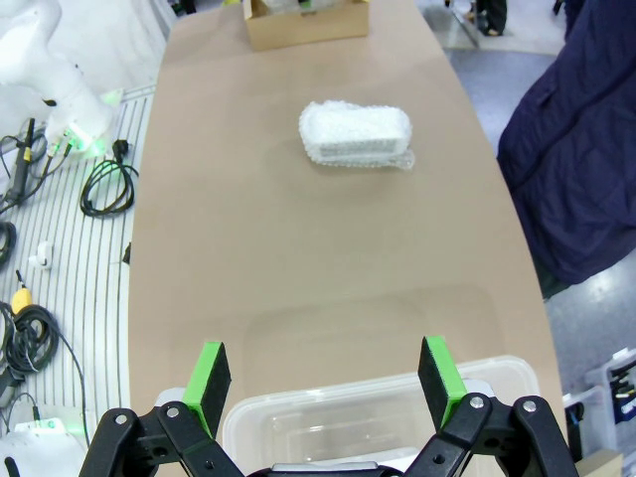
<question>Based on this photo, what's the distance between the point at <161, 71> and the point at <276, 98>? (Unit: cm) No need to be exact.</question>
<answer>30 cm</answer>
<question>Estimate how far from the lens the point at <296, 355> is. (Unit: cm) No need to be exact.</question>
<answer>45 cm</answer>
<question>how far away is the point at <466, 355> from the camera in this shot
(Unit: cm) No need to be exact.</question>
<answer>43 cm</answer>
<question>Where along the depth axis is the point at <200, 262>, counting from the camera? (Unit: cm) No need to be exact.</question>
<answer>50 cm</answer>
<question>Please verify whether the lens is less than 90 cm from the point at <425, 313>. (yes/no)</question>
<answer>Yes</answer>
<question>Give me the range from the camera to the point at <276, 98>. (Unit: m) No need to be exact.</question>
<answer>0.61 m</answer>
